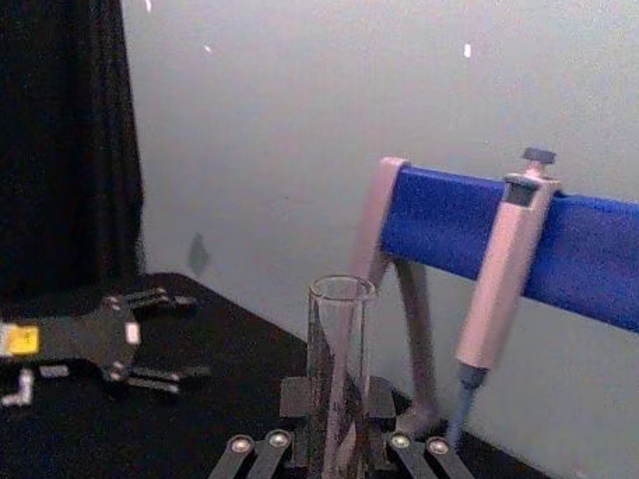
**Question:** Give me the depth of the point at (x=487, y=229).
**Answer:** 367 millimetres

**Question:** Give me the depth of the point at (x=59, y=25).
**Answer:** 922 millimetres

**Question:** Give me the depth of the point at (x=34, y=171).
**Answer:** 943 millimetres

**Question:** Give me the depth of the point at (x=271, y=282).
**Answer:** 773 millimetres

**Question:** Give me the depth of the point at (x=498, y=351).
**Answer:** 339 millimetres

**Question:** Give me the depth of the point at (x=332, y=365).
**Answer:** 140 millimetres

